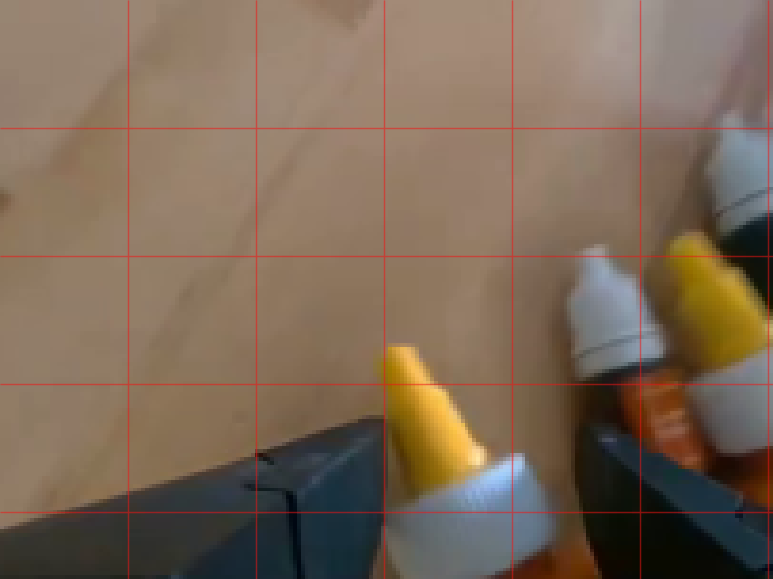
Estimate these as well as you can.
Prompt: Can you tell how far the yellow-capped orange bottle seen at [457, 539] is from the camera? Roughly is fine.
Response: 96 millimetres

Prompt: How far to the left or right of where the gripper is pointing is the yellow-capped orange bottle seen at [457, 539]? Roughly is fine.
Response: left: 6 millimetres

